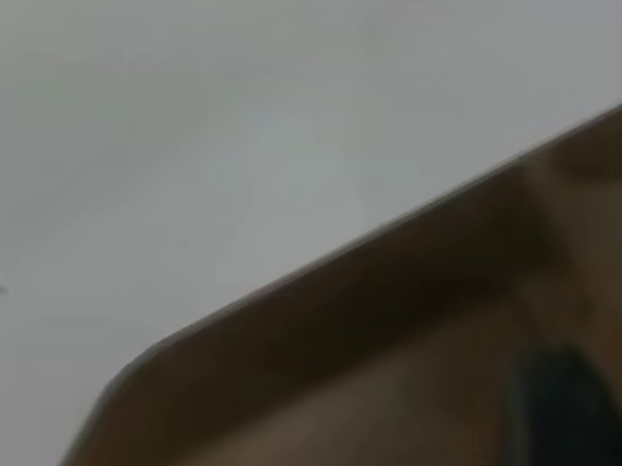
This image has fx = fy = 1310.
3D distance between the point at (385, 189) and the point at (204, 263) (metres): 0.053
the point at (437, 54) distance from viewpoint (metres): 0.364
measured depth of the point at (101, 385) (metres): 0.340
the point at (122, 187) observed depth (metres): 0.353
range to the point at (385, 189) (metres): 0.355
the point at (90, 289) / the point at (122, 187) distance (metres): 0.029
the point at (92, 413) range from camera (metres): 0.339
